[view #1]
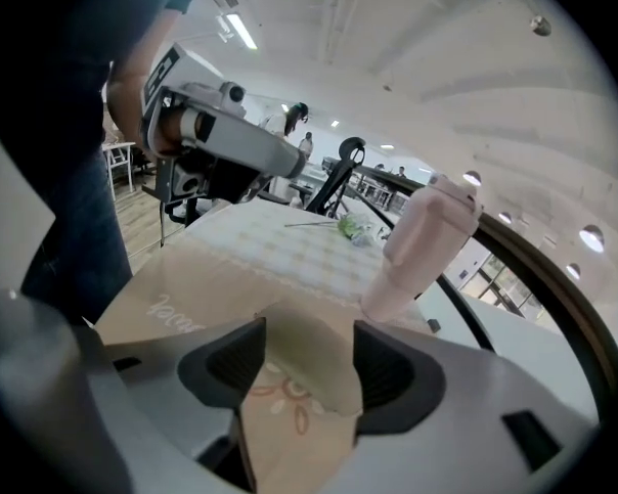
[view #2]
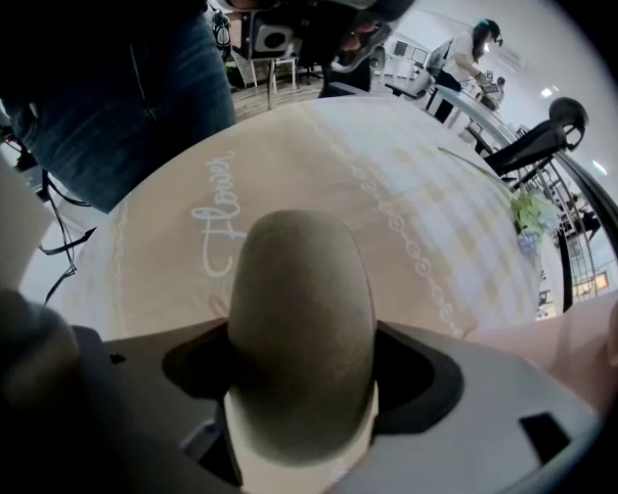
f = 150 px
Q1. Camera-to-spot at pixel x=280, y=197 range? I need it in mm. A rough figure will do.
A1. The camera is 152 mm from the spot at pixel x=280, y=197.

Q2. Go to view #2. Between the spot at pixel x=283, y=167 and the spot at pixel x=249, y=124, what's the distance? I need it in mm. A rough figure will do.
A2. That's roughly 133 mm.

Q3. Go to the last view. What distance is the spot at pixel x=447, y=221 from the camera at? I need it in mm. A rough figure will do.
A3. It's about 149 mm away.

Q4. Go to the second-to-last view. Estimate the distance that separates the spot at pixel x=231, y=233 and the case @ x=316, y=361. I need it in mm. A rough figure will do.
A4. Estimated: 326 mm.

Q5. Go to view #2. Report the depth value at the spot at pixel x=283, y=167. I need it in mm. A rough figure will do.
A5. The spot at pixel x=283, y=167 sits about 168 mm away.

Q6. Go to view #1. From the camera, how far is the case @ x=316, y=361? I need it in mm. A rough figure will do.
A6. About 164 mm from the camera.

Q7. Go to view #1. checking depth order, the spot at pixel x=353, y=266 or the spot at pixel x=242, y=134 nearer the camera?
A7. It looks like the spot at pixel x=242, y=134 is nearer.

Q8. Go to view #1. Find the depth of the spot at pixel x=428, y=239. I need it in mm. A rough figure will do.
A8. It's 162 mm away.

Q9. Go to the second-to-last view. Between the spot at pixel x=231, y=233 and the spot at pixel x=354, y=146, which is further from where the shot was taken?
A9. The spot at pixel x=354, y=146 sits farther back.

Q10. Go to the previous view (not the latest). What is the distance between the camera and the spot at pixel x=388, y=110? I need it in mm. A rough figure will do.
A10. About 2891 mm from the camera.

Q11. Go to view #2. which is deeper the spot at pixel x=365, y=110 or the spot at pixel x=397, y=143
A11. The spot at pixel x=365, y=110, it's more distant.

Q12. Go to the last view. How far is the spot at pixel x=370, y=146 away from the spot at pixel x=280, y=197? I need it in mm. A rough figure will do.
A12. Around 156 mm.

